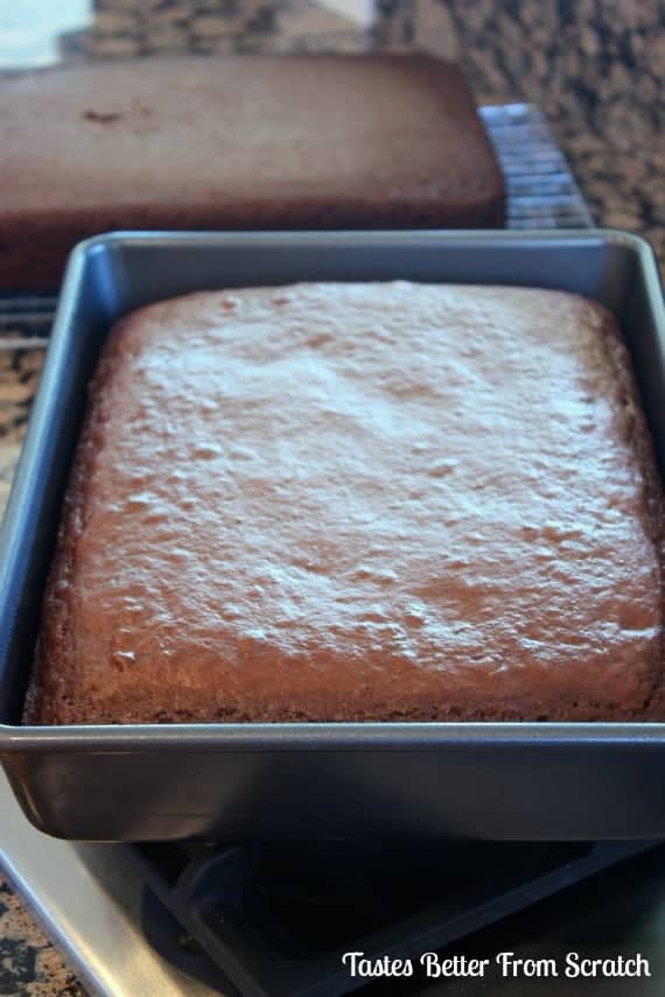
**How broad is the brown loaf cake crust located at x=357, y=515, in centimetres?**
21.0

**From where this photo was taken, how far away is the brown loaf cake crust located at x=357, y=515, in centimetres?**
63.9

